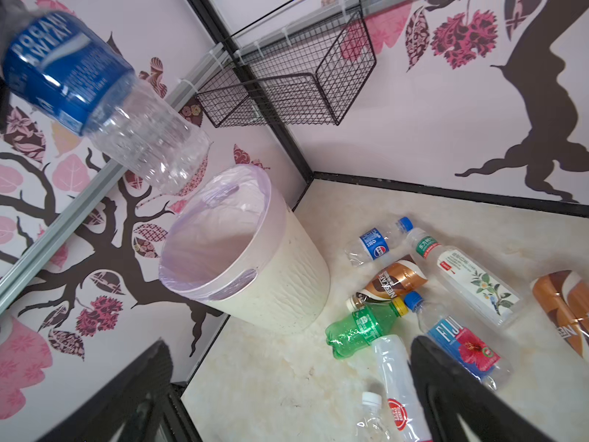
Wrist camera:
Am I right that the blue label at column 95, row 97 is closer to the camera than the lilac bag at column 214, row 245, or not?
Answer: Yep.
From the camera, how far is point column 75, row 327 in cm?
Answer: Approximately 52.0 centimetres.
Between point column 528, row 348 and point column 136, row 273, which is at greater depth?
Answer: Point column 136, row 273.
